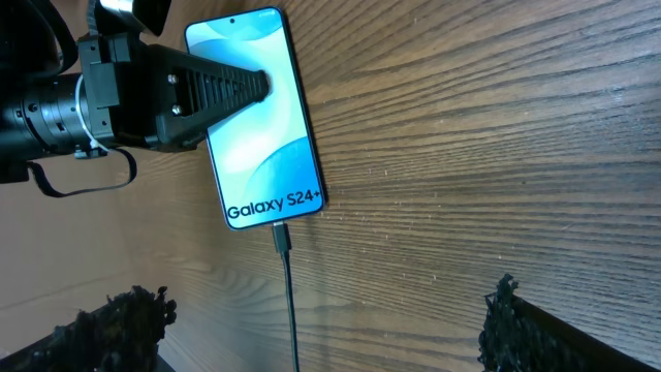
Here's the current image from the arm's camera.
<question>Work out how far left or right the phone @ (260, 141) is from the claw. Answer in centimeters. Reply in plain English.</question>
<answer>I need to move sideways to line up with the phone @ (260, 141), and the move is 5.1 centimetres to the left.</answer>
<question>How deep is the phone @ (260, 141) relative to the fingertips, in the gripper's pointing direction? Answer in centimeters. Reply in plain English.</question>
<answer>Projected onto the approach axis, the distance from the fingertips to the phone @ (260, 141) comes to 16.9 centimetres.</answer>
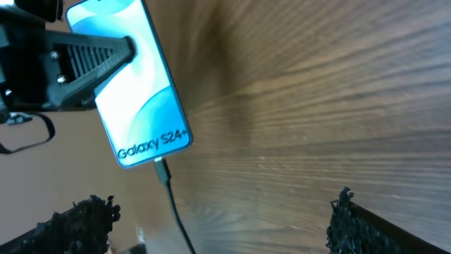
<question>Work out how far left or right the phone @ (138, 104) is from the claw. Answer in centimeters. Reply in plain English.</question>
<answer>I need to move sideways to line up with the phone @ (138, 104), and the move is 7.6 centimetres to the left.</answer>
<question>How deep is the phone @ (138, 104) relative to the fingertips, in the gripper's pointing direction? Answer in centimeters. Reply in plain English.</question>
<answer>Projected onto the approach axis, the distance from the fingertips to the phone @ (138, 104) comes to 11.9 centimetres.</answer>
